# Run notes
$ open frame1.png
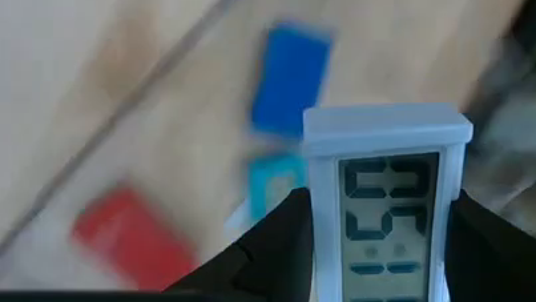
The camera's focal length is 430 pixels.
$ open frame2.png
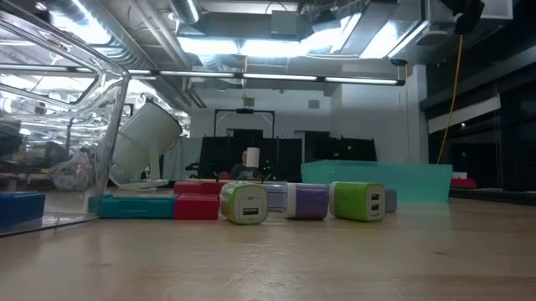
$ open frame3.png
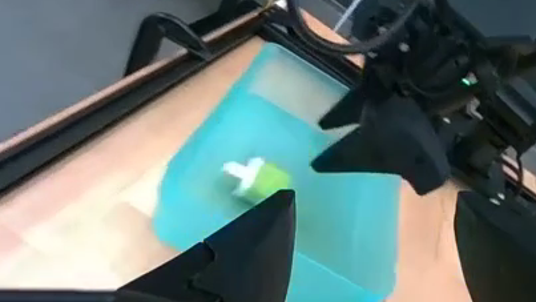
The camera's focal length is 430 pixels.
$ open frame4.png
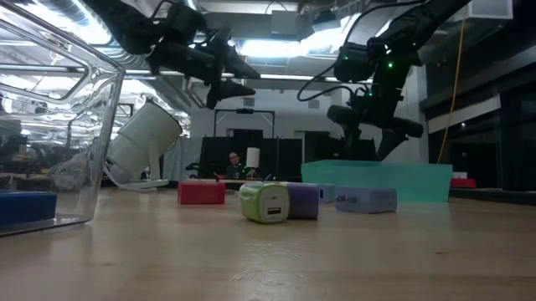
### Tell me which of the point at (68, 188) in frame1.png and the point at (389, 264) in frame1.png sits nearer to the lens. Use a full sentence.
Between the point at (68, 188) in frame1.png and the point at (389, 264) in frame1.png, the one closer to the camera is the point at (389, 264) in frame1.png.

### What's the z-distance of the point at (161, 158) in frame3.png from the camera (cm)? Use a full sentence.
From the look of it, the point at (161, 158) in frame3.png is 39.5 centimetres from the camera.

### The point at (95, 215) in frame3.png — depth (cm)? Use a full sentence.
The camera sees the point at (95, 215) in frame3.png at a depth of 33.5 centimetres.

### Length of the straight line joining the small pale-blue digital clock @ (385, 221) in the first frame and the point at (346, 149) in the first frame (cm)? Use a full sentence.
The actual distance between the small pale-blue digital clock @ (385, 221) in the first frame and the point at (346, 149) in the first frame is close to 2.1 centimetres.

